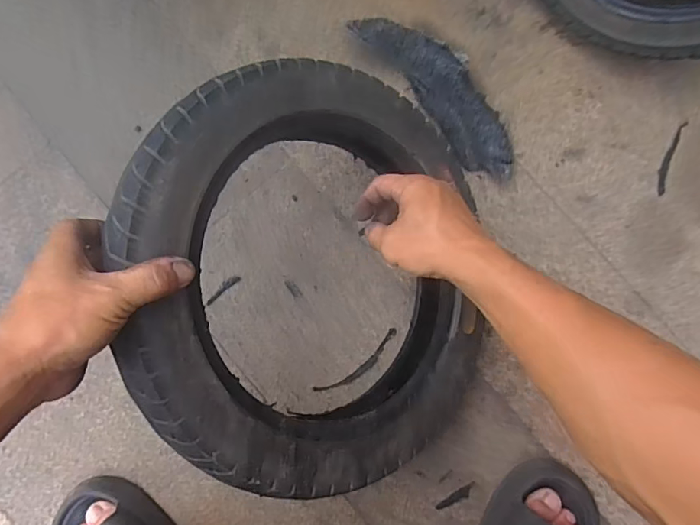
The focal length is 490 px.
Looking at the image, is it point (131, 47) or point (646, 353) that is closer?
point (646, 353)

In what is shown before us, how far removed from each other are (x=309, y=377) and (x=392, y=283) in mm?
143

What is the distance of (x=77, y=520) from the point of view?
1.668ft

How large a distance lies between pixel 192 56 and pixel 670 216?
588 mm

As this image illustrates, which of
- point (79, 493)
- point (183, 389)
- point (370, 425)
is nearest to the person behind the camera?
point (183, 389)

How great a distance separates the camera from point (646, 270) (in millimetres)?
550

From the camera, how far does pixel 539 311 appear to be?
299 mm

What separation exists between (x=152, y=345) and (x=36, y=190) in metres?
0.38

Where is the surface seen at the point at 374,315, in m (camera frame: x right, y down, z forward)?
(0.028, 0.061, 0.558)

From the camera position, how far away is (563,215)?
1.843 feet

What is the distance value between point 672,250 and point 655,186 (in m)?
0.07

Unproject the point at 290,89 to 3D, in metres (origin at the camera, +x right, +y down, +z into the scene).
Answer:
(-0.047, -0.137, 0.388)

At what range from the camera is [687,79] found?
1.874 feet

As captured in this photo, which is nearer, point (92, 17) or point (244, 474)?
point (244, 474)

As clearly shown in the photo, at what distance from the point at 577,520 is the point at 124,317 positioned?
0.49 metres

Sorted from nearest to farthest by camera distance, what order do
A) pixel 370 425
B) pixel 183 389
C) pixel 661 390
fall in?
pixel 661 390, pixel 183 389, pixel 370 425

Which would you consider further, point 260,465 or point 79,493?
point 79,493

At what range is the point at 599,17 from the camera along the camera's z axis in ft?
1.71

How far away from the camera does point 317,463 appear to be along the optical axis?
383 mm

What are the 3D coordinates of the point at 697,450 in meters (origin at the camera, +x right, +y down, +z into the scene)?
(0.160, 0.087, 0.224)

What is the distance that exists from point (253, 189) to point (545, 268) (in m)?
0.35

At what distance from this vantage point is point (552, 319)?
29.2 cm

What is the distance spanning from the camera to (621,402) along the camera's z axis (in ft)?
0.83
